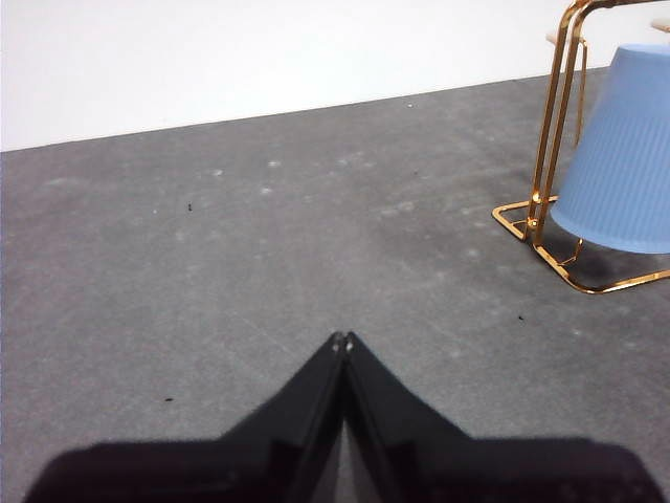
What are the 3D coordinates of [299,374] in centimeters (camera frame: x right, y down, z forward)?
(-0.9, 2.6, 10.3)

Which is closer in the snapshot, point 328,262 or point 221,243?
point 328,262

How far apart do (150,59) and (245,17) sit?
0.456ft

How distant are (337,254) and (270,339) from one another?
10.3 cm

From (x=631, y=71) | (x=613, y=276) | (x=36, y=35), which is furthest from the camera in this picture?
(x=36, y=35)

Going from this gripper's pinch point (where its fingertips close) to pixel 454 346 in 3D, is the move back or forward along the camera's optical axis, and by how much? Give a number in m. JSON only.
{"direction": "forward", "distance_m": 0.157}

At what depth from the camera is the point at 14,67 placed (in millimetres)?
602

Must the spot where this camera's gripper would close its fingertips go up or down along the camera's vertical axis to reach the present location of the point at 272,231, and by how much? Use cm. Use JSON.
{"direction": "up", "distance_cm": 4.6}

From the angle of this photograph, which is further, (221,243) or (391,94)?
(391,94)

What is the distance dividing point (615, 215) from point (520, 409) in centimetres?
12.7

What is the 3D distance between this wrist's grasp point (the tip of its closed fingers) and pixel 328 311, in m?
0.193

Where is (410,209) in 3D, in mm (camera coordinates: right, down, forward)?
(63, -40, 436)

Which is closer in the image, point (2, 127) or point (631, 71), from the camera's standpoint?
point (631, 71)

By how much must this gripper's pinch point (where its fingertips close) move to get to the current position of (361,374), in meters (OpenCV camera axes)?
(0.004, -0.001, -0.031)

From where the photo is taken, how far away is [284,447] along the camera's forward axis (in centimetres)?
6.2

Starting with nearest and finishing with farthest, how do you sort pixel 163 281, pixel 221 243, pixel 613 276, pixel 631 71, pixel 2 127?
pixel 631 71 < pixel 613 276 < pixel 163 281 < pixel 221 243 < pixel 2 127

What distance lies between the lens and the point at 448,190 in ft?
1.520

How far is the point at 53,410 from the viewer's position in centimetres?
27.0

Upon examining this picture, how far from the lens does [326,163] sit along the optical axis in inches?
21.19

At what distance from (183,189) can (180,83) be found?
23.3 cm

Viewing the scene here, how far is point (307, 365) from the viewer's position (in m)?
0.108

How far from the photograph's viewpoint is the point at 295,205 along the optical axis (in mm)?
459

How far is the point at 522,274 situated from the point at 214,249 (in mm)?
246

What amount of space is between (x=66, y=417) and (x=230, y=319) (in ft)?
0.354

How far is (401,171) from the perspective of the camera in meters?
0.507

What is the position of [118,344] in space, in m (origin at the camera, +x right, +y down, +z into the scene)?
(-0.146, 0.060, 0.311)

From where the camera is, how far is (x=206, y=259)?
0.390 metres
